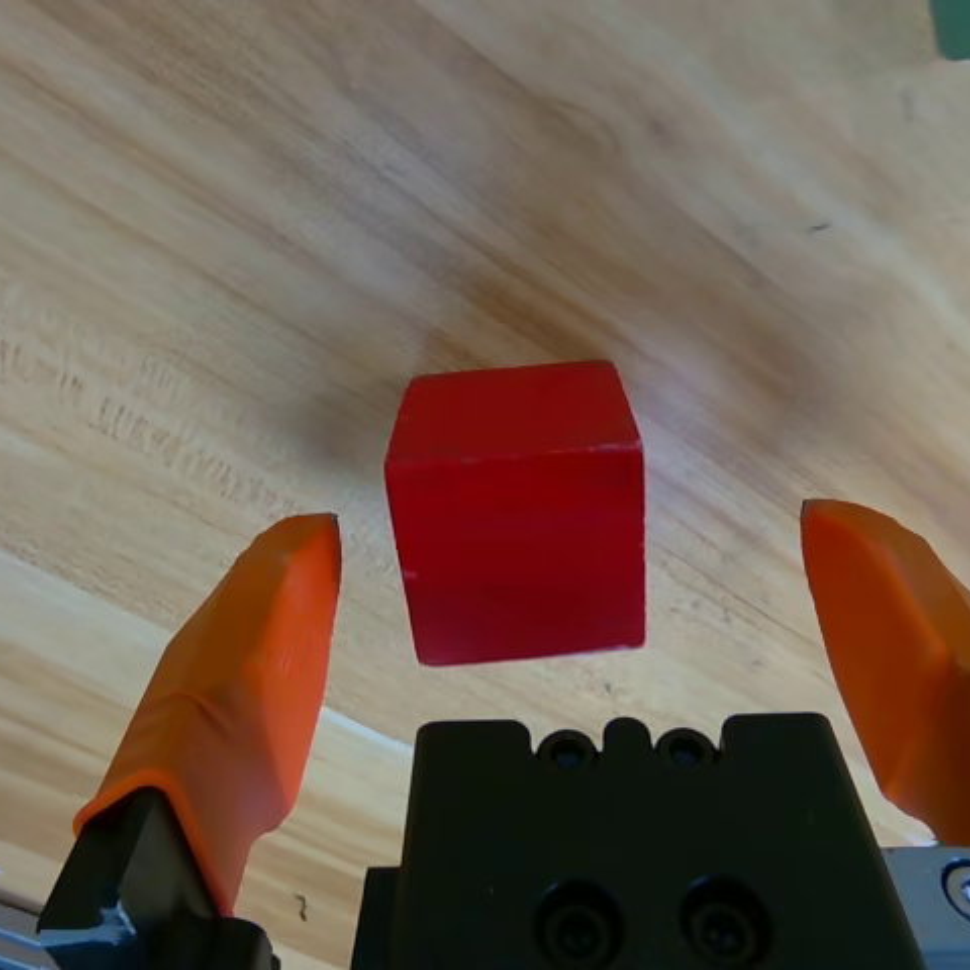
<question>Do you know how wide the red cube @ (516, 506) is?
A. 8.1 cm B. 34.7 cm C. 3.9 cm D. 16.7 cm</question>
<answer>C. 3.9 cm</answer>
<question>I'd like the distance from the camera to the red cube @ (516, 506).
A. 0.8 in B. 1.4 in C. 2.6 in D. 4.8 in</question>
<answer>D. 4.8 in</answer>
